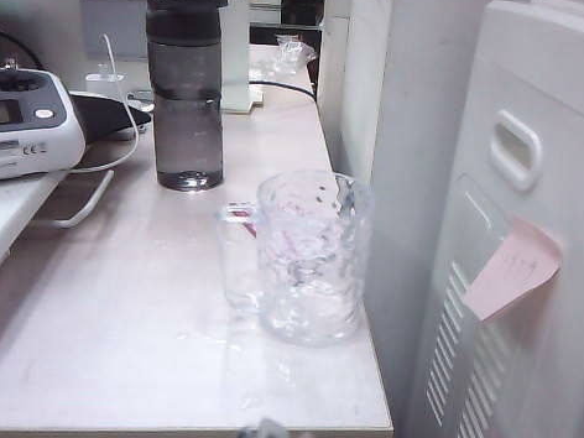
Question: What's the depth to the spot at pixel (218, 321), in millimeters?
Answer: 401 mm or so.

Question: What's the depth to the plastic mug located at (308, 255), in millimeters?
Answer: 346 mm or so.

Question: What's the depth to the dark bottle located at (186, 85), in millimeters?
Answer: 553 mm or so.

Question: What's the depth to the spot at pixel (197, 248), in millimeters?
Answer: 491 mm or so.

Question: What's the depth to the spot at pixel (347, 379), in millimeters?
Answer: 354 mm or so.

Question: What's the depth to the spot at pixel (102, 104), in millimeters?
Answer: 612 mm or so.

